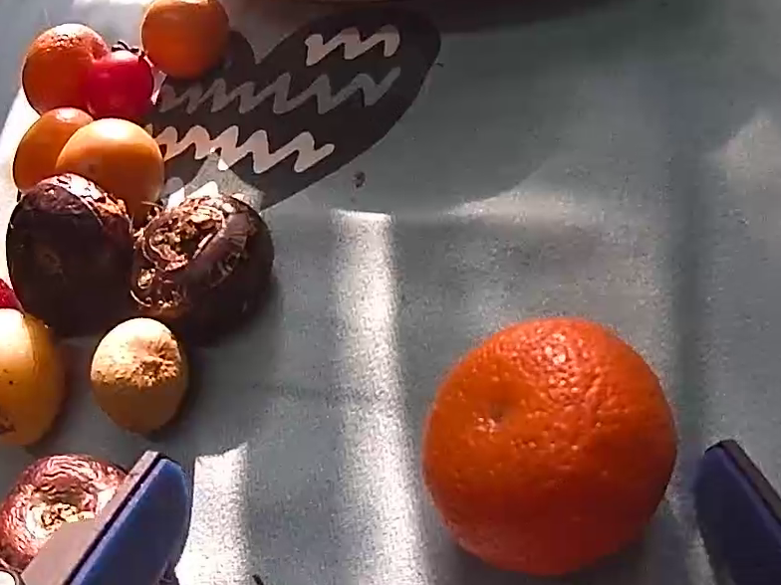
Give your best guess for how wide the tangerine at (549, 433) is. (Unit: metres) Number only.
0.042
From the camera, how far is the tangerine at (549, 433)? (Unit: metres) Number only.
0.089
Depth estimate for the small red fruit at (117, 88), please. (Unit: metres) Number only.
0.216
